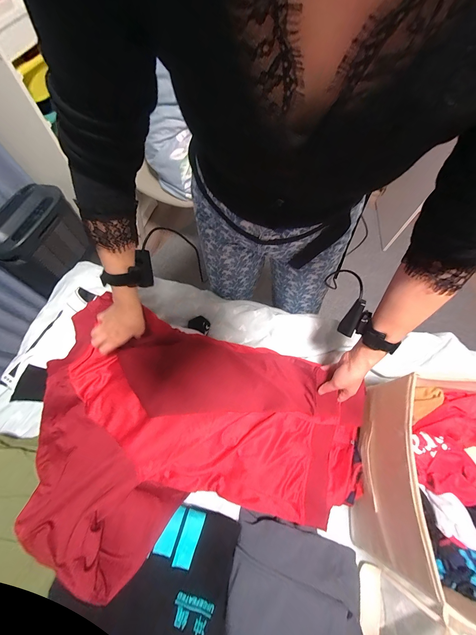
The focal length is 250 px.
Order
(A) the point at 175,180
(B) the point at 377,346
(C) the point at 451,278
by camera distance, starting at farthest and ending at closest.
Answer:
(A) the point at 175,180 > (B) the point at 377,346 > (C) the point at 451,278

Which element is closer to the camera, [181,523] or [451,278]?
[451,278]

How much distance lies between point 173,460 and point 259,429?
188mm

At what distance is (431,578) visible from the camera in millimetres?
324

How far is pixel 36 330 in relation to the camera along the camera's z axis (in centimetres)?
67.4

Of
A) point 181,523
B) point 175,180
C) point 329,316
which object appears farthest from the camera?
point 329,316

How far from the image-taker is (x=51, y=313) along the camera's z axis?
68.8 centimetres

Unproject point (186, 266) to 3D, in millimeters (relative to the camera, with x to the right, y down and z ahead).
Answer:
(-294, -292, 1446)

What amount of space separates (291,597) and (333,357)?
475 mm

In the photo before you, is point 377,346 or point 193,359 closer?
point 377,346

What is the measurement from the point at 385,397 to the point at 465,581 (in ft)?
1.15

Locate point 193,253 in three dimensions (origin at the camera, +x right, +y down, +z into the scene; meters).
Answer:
(-0.257, -0.370, 1.463)

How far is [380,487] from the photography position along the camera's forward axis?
1.432ft

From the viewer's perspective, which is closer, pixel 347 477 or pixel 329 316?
pixel 347 477

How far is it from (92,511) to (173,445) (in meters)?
0.17

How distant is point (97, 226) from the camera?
0.35 m

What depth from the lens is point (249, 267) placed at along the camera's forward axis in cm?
66.8

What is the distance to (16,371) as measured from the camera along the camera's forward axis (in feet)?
1.87

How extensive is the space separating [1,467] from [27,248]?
0.78 m

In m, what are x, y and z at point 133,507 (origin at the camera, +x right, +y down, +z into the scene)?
(-0.205, 0.373, 0.498)

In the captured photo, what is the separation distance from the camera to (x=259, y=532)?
19.91 inches

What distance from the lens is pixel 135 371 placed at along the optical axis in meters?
0.54

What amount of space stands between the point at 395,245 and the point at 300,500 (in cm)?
152.1
